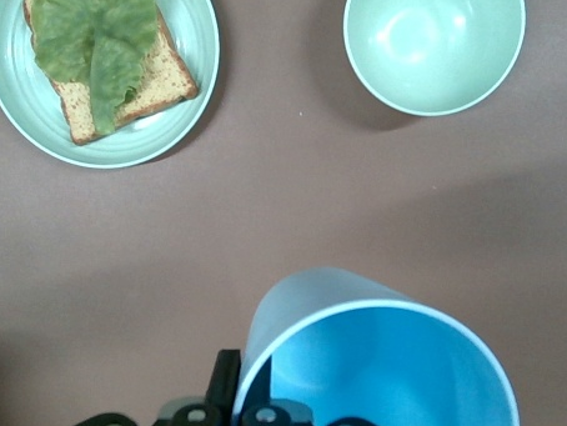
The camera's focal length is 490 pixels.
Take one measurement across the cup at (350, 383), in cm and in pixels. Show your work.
Actual span ≈ 7.5 cm
Edges: (239, 386), (509, 381)
Span in pixels = √((509 - 239)² + (386 - 381)²) = 270 px
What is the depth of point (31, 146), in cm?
43.7
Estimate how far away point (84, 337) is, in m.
0.461
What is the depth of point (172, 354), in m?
0.461
